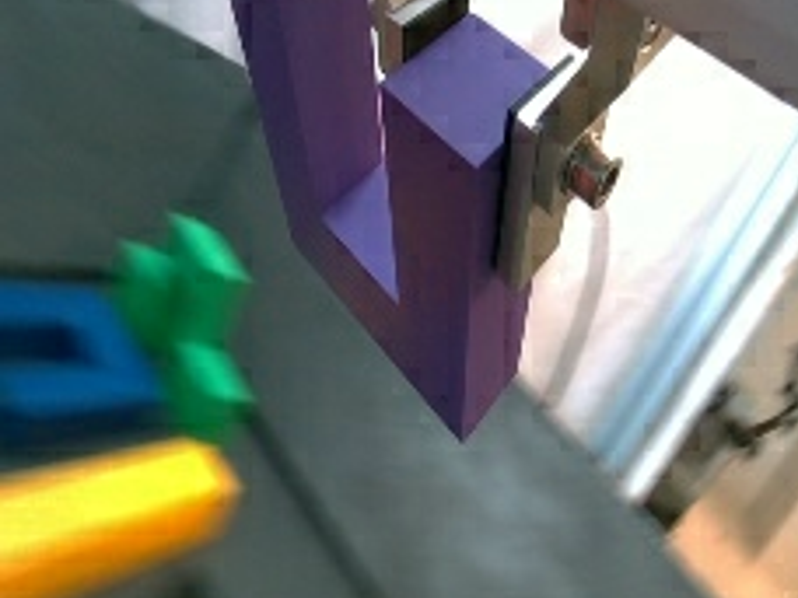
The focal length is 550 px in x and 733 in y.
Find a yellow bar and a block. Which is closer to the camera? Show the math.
Yellow bar: pixel (71, 529), depth ≈ 29.5 cm
Block: pixel (71, 368), depth ≈ 37.9 cm
Comparison: 29.5 < 37.9
Closer: yellow bar
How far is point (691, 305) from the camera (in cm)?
59.3
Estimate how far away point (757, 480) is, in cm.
242.4
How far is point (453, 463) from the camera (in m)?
0.498
